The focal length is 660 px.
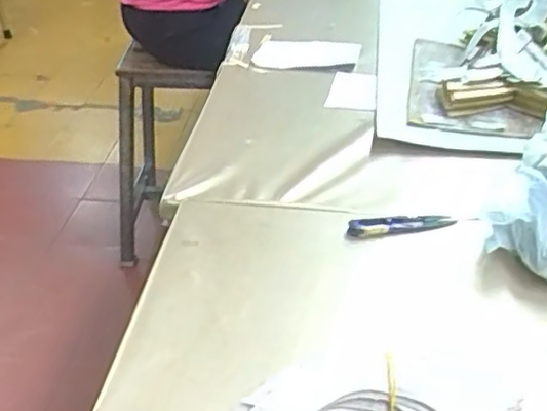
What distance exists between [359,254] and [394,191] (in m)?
0.103

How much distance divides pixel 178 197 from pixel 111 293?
3.357ft

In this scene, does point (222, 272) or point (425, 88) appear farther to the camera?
point (425, 88)

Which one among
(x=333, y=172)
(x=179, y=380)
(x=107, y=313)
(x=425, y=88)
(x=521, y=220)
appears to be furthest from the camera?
(x=107, y=313)

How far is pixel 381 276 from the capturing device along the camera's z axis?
0.555 metres

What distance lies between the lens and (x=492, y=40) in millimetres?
877

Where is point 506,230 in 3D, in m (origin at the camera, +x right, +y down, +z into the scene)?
(0.193, 0.021, 0.542)

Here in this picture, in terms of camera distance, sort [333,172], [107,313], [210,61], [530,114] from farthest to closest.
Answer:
[107,313] → [210,61] → [530,114] → [333,172]

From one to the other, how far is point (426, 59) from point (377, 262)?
45.2cm

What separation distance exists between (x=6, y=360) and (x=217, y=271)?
3.373 feet

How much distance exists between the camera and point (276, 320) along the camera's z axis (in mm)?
509

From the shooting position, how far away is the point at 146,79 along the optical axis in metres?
1.435

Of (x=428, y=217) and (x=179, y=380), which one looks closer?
(x=179, y=380)

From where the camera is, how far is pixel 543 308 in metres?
0.521

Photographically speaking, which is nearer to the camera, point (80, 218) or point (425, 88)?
point (425, 88)

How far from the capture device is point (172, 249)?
56.9cm

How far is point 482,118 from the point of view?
0.763m

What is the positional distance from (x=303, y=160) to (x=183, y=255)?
0.663ft

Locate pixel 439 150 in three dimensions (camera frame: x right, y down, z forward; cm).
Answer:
(18.3, -6.0, 72.2)

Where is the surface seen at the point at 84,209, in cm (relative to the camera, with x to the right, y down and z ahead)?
(-52.3, 1.0, 185.3)

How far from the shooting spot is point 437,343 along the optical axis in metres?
0.509

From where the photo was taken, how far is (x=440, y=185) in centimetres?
64.0

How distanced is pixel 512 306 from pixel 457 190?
13.9cm
